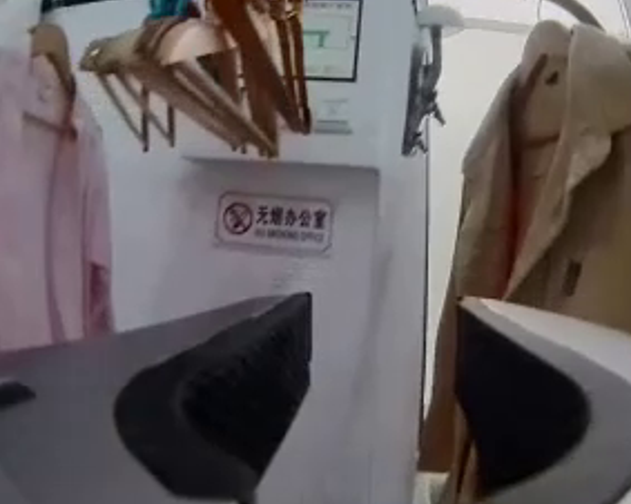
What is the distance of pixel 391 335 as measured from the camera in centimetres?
67.7

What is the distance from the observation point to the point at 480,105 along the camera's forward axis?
0.86m

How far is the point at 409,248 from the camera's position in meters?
0.65

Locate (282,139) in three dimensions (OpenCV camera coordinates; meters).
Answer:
(-0.071, -0.217, 0.646)

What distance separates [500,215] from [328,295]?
401 millimetres

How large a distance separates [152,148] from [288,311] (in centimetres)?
80.2

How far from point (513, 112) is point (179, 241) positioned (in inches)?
28.15

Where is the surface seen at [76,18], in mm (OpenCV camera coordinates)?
(-757, -616, 767)

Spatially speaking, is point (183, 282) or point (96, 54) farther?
point (183, 282)

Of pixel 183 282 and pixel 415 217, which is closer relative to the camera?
pixel 415 217

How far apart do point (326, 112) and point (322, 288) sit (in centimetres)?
35.5

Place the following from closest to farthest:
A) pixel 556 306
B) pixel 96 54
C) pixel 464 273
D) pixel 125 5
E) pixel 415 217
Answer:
pixel 96 54
pixel 556 306
pixel 464 273
pixel 415 217
pixel 125 5

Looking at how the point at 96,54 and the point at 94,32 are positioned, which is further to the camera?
the point at 94,32

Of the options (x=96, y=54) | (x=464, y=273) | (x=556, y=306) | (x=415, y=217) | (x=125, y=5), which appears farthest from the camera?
(x=125, y=5)

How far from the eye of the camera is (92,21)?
2.477 feet

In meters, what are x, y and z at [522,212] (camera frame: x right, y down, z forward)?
(0.263, -0.037, 0.385)

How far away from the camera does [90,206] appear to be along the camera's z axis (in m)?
0.62

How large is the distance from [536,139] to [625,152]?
0.586 ft

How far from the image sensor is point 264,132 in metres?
0.45

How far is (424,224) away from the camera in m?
0.63

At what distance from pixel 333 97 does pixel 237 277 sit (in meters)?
0.43

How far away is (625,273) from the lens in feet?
0.67

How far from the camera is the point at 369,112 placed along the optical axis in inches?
24.15
